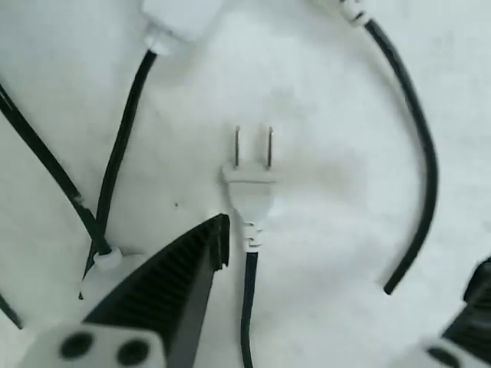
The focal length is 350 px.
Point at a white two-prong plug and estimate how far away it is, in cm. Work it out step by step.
Pixel: (251, 180)
Endpoints: (228, 191), (273, 188)
Span in the image = sqrt((273 - 228)**2 + (191 - 188)**2) = 45 px
Actual span ~ 2.0 cm
Depth = focal length * actual span / span in the image = 350 * 2.0 / 45 = 15.6 cm
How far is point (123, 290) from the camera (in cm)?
9.2
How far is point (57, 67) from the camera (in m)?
0.136
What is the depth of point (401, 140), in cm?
13.5
